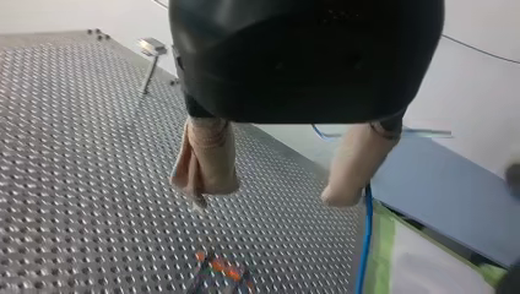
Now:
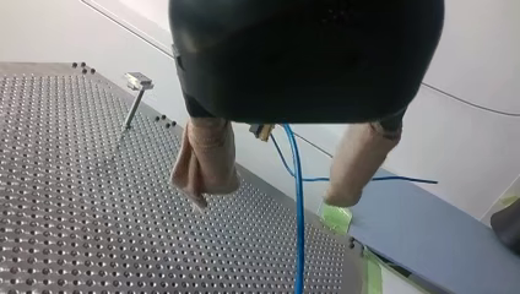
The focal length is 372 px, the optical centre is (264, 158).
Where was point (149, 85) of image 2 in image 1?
[162, 50]
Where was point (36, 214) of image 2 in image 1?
[66, 180]
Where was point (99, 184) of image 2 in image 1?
[123, 149]
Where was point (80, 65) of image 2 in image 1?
[94, 32]
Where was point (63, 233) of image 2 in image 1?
[93, 196]
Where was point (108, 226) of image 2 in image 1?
[134, 188]
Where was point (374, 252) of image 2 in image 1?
[388, 208]
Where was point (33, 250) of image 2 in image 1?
[68, 212]
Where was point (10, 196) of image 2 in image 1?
[43, 164]
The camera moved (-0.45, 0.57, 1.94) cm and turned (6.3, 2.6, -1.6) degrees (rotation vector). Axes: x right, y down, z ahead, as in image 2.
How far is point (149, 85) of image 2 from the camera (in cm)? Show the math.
In image 1: (162, 50)
Lens distortion: small
With the camera's turn undone = (162, 50) rotated by (-6.3, -2.6, 1.6) degrees = (149, 89)
Shift in y = 89 - 85 = 4 px, too small to triangulate
Depth by eye ≈ 69.7 cm
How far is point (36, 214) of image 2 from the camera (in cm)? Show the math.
In image 1: (66, 180)
Lens distortion: small
With the camera's turn undone = (66, 180) rotated by (-6.3, -2.6, 1.6) degrees = (40, 217)
Shift in x = 40 - 36 = 4 px, too small to triangulate
Depth by eye ≈ 44.5 cm
